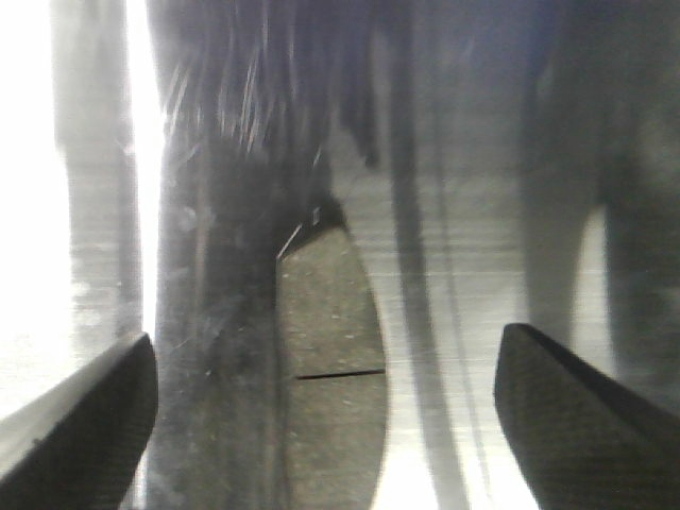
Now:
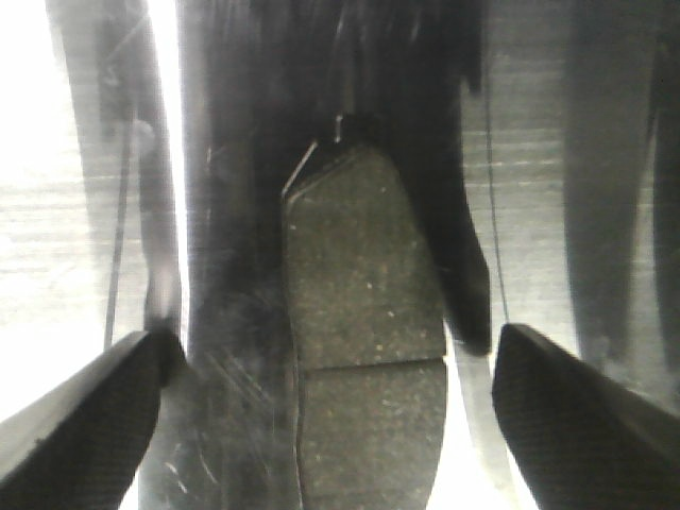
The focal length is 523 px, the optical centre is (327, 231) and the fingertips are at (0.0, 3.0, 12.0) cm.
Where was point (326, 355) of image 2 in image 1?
[305, 366]
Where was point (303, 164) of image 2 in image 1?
[292, 237]
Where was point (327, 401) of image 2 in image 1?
[305, 400]
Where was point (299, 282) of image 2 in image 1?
[288, 313]
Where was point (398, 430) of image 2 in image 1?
[355, 424]
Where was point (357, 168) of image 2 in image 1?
[327, 239]
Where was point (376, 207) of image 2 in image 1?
[340, 264]
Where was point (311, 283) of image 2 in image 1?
[296, 314]
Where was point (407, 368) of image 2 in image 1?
[361, 376]
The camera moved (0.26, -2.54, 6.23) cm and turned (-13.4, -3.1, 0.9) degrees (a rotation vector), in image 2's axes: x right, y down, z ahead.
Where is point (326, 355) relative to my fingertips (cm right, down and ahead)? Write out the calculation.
Same point in image 1: (305, 366)
Lens distortion: small
With the camera's turn undone = (305, 366) rotated by (13.4, 3.1, -0.9) degrees = (335, 241)
Shift in y = 241 − 355 = -114 px
Pixels from centre = 241 − 231 = 10 px
Depth = (focal length × move down − pixels from centre × move ahead) ÷ shift = (523 × (-2.54) − 10 × 6.23) ÷ (-114) = (-1328.42 − 62.3) ÷ (-114) = -1390.72 ÷ (-114) = 12.2 cm
Right of the camera = (x − centre x) × depth ÷ focal length = (326 − 327) × 12.2 ÷ 523 = 0.0 cm
Down from the camera = (y − centre y) × depth ÷ focal length = (355 − 231) × 12.2 ÷ 523 = 2.9 cm
From the fingertips = (right, down, depth) − fingertips = (0.0, 2.9, 12.2) − (0.0, 3.0, 12.0) = (0.0, -0.1, 0.2) cm
Between the fingers? yes
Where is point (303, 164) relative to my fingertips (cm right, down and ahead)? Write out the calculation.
Same point in image 1: (292, 237)
Lens distortion: small
With the camera's turn undone = (292, 237) rotated by (13.4, 3.1, -0.9) degrees = (319, 113)
Shift in y = 113 − 164 = -51 px
Pixels from centre = 113 − 231 = -118 px
Depth = (focal length × move down − pixels from centre × move ahead) ÷ shift = (523 × (-2.54) − (-118) × 6.23) ÷ (-51) = (-1328.42 − (-735.14)) ÷ (-51) = -593.28 ÷ (-51) = 11.6 cm
Right of the camera = (x − centre x) × depth ÷ focal length = (303 − 327) × 11.6 ÷ 523 = -0.5 cm
Down from the camera = (y − centre y) × depth ÷ focal length = (164 − 231) × 11.6 ÷ 523 = -1.5 cm
From the fingertips = (right, down, depth) − fingertips = (-0.5, -1.5, 11.6) − (0.0, 3.0, 12.0) = (-0.5, -4.5, -0.4) cm
Between the fingers? no
